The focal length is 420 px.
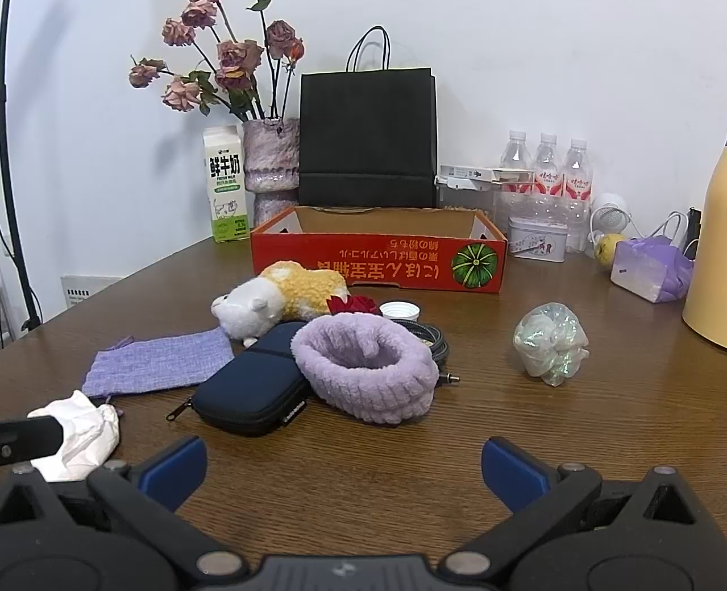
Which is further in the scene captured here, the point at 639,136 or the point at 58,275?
the point at 58,275

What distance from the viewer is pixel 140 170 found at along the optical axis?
98.9 cm

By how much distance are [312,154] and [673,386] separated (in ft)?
2.258

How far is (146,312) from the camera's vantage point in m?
0.478

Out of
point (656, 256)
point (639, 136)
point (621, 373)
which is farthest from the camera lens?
point (639, 136)

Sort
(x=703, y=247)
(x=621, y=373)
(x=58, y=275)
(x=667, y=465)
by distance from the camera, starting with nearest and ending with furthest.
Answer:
1. (x=667, y=465)
2. (x=621, y=373)
3. (x=703, y=247)
4. (x=58, y=275)

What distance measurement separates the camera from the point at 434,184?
728mm

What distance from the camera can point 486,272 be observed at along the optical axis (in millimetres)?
516

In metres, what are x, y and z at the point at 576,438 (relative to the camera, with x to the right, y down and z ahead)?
(0.154, 0.098, 0.261)

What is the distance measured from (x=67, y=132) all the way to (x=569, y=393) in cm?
141.2

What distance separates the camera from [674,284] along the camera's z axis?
0.504m

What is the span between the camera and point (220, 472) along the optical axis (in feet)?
0.768

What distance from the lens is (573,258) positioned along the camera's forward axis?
27.88 inches

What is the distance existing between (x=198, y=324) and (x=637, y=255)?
0.606 m

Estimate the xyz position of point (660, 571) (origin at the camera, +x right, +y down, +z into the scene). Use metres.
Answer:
(0.046, 0.040, 0.041)

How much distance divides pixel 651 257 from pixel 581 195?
9.23 inches

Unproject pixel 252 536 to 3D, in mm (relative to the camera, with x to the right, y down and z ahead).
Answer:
(-58, 125, 189)

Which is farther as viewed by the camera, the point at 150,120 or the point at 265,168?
the point at 150,120

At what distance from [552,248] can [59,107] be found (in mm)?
1406

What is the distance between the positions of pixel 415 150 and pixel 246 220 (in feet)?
1.166

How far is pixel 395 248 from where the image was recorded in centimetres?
51.7

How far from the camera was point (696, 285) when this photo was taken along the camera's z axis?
16.77 inches

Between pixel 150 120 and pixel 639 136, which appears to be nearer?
pixel 639 136
